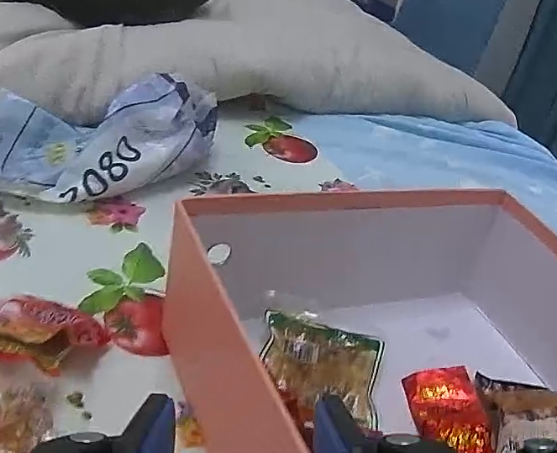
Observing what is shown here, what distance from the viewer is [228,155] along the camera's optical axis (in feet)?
2.39

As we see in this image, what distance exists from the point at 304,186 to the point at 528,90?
2.05 m

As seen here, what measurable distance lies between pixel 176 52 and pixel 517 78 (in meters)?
2.05

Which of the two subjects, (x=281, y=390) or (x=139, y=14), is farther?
(x=139, y=14)

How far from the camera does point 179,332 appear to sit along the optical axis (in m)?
0.43

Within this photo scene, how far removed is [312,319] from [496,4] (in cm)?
146.6

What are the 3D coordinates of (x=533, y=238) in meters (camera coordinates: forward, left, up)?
(0.515, -0.222, -0.008)

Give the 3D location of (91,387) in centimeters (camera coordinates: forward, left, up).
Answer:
(41.4, 12.9, -11.1)

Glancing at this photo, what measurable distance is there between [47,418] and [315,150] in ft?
1.65

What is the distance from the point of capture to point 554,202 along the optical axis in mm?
850

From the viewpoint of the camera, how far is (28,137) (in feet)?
2.00

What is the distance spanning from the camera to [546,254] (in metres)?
0.50

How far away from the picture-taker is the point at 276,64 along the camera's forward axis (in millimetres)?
821

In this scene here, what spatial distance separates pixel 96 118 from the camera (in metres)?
0.69

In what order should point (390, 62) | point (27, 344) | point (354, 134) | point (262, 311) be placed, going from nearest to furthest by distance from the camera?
1. point (27, 344)
2. point (262, 311)
3. point (354, 134)
4. point (390, 62)

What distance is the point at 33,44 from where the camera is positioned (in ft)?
2.20

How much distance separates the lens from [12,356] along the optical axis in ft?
1.30

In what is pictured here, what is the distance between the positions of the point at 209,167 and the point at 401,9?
1481mm

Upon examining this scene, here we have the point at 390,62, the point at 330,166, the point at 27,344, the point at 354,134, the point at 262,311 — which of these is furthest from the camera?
the point at 390,62

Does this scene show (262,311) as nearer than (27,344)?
No

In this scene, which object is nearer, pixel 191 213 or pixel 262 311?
pixel 191 213

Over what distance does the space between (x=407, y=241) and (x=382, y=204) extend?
0.171ft

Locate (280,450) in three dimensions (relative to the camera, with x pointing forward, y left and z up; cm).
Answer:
(28.1, -0.1, -10.4)
